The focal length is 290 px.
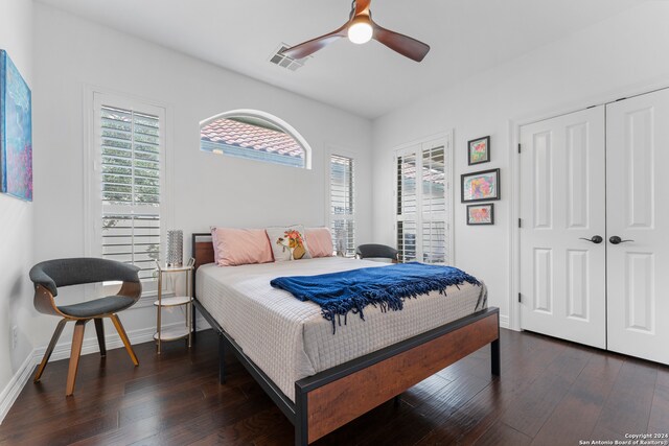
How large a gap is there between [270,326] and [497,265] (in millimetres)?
2884

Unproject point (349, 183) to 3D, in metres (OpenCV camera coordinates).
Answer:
(0.24, -0.63, 4.64)

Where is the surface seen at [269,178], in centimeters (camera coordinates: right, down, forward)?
(-83, -57, 372)

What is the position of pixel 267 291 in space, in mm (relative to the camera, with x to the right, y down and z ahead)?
(-400, 409, 1739)

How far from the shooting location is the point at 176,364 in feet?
7.80

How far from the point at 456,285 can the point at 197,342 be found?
95.9 inches

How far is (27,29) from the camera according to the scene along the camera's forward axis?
2273mm

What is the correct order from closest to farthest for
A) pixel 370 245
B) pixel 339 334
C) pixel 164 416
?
pixel 339 334
pixel 164 416
pixel 370 245

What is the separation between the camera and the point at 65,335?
2.49 m

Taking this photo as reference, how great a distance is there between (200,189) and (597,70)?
4.00m

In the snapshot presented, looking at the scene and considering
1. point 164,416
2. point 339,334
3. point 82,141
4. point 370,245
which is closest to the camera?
point 339,334

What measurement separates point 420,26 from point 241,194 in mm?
2512

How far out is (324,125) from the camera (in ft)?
14.1

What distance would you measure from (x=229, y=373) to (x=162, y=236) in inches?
60.5

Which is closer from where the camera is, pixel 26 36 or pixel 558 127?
pixel 26 36

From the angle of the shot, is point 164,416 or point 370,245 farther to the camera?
point 370,245

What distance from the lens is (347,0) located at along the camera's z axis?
7.69 feet

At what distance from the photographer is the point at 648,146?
2.41m

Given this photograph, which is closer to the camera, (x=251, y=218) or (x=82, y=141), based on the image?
(x=82, y=141)

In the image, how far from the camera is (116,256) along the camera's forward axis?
2.72 m

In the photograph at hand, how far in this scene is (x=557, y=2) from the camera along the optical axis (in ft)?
7.80

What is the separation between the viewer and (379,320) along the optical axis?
5.03 feet

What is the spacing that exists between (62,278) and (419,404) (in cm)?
279
